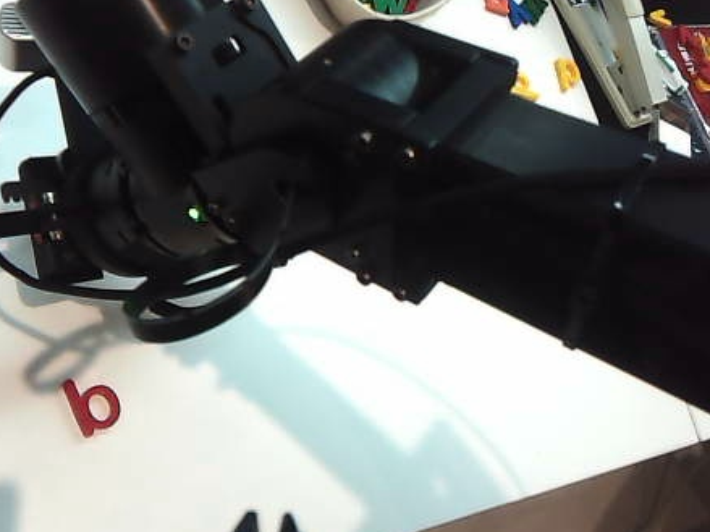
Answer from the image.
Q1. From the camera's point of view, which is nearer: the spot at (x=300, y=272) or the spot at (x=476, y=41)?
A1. The spot at (x=300, y=272)

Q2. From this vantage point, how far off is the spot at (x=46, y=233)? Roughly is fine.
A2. About 325 millimetres

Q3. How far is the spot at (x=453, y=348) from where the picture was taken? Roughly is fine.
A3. About 511 millimetres

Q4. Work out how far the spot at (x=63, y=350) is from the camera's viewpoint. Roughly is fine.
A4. About 396 millimetres

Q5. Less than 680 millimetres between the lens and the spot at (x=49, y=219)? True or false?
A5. True

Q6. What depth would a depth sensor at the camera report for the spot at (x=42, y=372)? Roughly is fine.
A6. About 388 millimetres

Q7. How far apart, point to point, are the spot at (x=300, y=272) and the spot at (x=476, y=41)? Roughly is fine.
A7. About 284 millimetres

